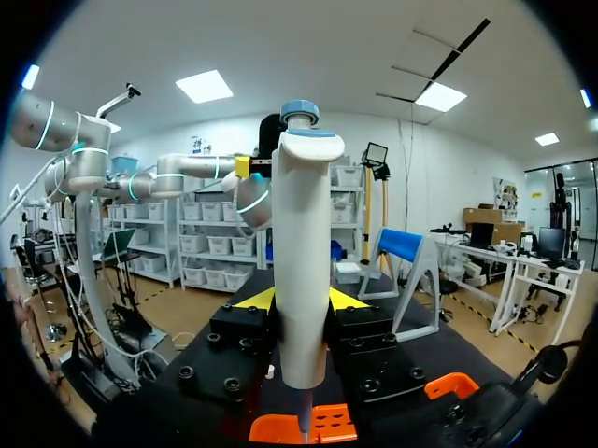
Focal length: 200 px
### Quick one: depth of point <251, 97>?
About 2256 mm from the camera.

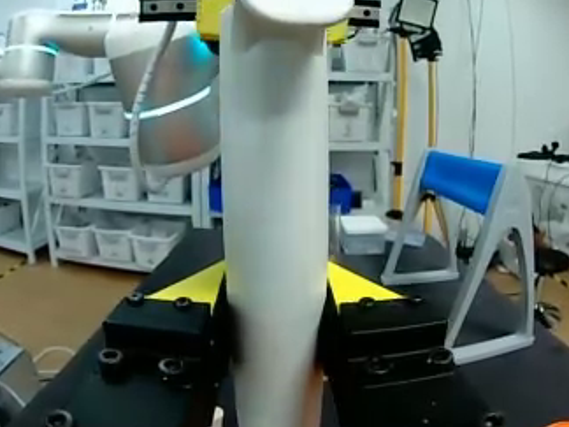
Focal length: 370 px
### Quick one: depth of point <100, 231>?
About 2270 mm from the camera.

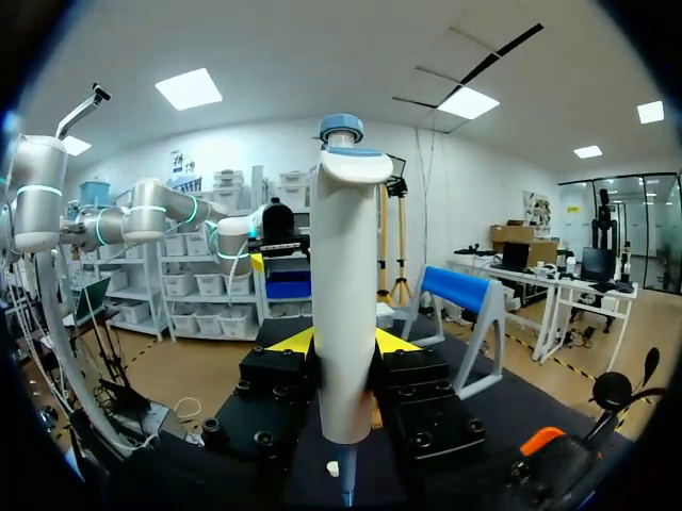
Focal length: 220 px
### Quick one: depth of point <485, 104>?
About 1851 mm from the camera.

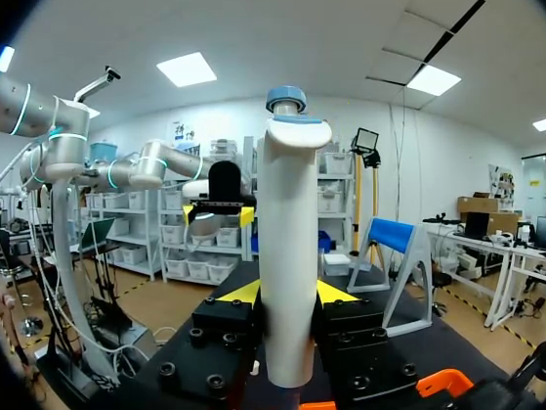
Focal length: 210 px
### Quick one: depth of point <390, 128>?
About 2553 mm from the camera.

